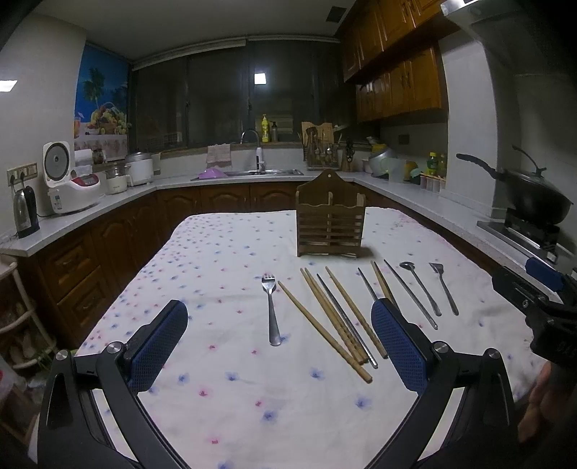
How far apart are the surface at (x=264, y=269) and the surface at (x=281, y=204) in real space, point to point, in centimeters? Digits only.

111.3

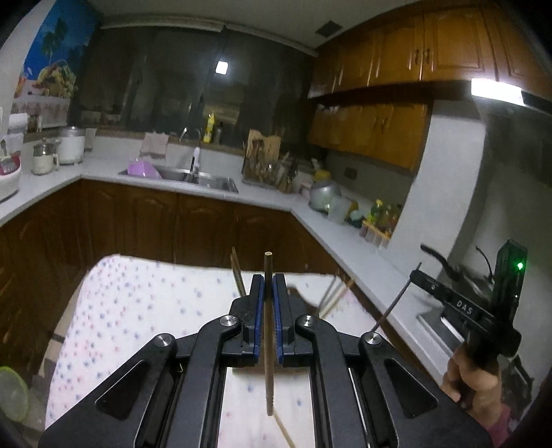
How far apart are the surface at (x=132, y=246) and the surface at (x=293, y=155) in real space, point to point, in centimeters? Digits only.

158.5

